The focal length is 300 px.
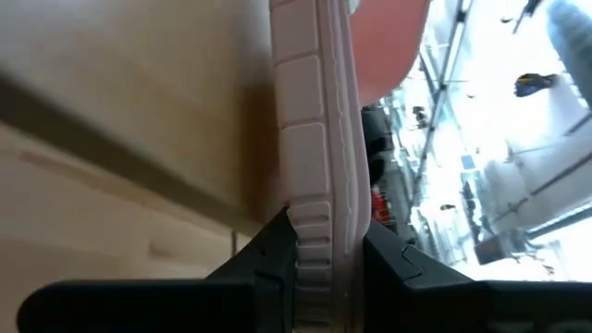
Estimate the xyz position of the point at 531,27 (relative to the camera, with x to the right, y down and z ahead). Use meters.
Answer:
(2.293, -1.394, 2.914)

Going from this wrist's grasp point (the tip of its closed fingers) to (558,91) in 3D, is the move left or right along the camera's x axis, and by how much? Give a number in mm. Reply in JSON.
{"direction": "right", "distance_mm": 2481}

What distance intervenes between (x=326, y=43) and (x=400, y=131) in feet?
15.201

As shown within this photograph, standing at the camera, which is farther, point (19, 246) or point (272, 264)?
point (19, 246)

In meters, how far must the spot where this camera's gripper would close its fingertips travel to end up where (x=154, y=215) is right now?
0.232

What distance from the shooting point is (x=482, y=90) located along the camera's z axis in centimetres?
372.7

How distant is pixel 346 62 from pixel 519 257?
4216mm

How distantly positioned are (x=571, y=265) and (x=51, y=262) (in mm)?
3896

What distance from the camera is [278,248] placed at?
73mm

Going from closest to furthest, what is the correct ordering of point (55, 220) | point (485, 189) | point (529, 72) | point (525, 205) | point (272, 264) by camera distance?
point (272, 264), point (55, 220), point (529, 72), point (525, 205), point (485, 189)

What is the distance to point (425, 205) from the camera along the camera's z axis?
14.081 ft

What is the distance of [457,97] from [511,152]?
3.346 ft

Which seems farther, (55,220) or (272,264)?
(55,220)

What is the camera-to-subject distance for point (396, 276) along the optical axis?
62 mm

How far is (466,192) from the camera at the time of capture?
4.072 metres

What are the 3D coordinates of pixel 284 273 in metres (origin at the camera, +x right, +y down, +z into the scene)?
(-0.003, 0.022, 0.063)

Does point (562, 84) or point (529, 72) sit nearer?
point (562, 84)

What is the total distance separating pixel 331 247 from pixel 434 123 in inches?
181.60

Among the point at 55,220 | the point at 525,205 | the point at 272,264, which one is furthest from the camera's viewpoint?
the point at 525,205

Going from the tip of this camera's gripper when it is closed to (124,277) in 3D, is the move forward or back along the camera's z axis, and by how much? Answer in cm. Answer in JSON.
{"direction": "forward", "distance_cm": 12.6}

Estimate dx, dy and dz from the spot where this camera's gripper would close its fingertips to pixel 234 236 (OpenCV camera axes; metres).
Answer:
(-0.104, 0.080, 0.332)

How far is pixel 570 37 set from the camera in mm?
2424

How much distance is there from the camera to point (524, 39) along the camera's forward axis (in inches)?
119.31

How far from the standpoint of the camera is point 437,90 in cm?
415.9

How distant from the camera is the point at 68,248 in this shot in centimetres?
19.8

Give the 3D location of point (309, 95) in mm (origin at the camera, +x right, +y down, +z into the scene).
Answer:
(3, -22, 89)

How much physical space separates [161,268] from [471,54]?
4435 millimetres
